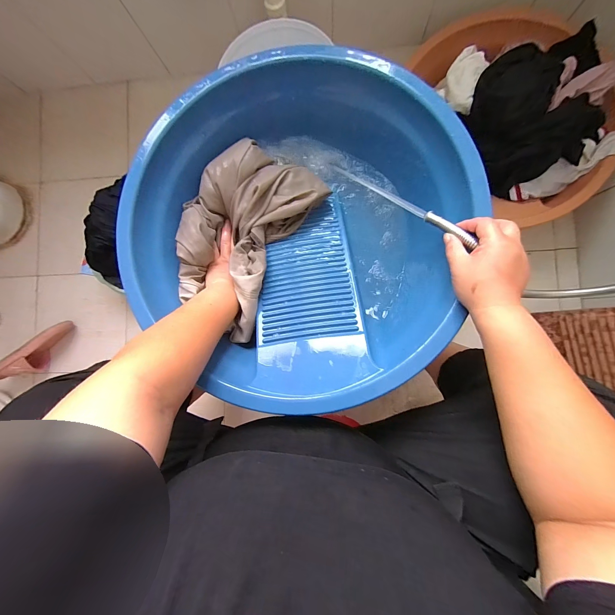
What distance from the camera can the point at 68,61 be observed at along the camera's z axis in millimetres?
812

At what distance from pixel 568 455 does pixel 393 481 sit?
15.2 centimetres

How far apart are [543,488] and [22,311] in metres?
1.28

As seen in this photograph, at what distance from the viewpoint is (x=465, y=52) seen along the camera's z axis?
576 millimetres

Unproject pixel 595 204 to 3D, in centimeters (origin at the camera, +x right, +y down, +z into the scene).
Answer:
(70.7, -25.3, 67.6)

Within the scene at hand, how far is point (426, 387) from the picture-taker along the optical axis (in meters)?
0.72

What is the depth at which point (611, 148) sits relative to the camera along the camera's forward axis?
58.4 centimetres

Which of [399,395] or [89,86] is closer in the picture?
[399,395]

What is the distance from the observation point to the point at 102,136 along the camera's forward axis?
0.92 m

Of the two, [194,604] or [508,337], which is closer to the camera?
[194,604]

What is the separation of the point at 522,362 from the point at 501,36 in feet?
2.51

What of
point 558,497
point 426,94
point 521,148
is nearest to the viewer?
point 558,497

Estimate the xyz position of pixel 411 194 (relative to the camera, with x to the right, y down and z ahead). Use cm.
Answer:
(16.7, -18.2, 44.1)

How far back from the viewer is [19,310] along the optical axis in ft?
2.86

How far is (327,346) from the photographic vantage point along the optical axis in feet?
1.24

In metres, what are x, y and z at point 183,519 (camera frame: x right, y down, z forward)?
(-0.083, 0.141, 0.183)

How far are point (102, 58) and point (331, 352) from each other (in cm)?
111.2

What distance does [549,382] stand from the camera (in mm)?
261

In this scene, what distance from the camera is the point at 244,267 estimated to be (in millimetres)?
435

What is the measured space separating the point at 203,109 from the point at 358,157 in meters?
0.26

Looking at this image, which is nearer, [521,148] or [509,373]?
[509,373]

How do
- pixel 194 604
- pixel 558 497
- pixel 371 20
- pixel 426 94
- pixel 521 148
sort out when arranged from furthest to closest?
pixel 371 20
pixel 521 148
pixel 426 94
pixel 558 497
pixel 194 604

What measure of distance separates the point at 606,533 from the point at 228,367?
0.39 meters
